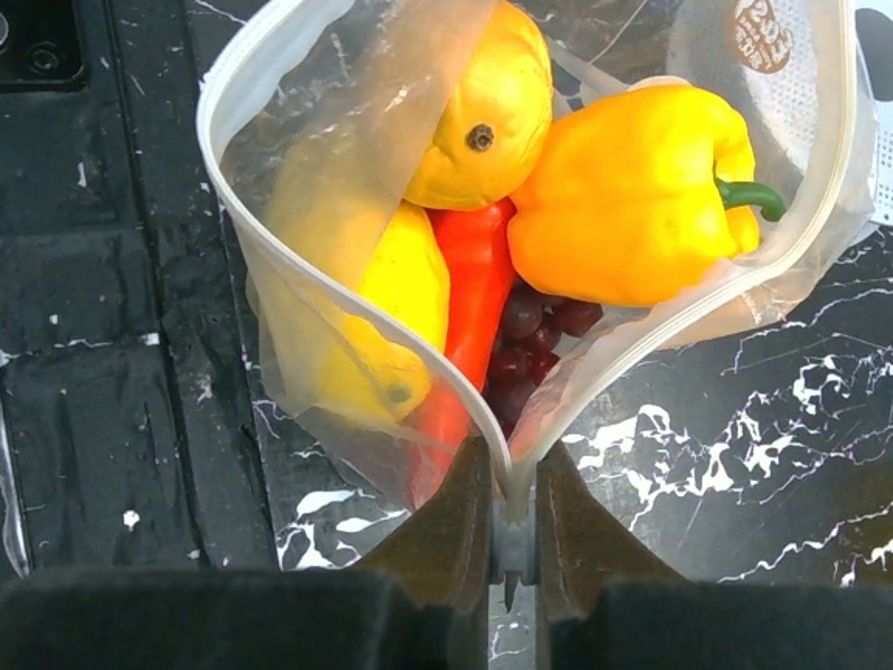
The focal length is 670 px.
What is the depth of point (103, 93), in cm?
29.8
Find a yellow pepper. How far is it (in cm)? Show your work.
Position in the image: (636, 197)
Edge pixels: (511, 260), (749, 141)
Apparent size = √((749 - 511)² + (260 - 141)²) = 266 px
True size ≈ 8.2 cm
Distance from the camera = focal length · true size / apparent size = 670 · 8.2 / 266 = 20.7 cm
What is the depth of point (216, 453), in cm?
30.1
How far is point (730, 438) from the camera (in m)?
0.396
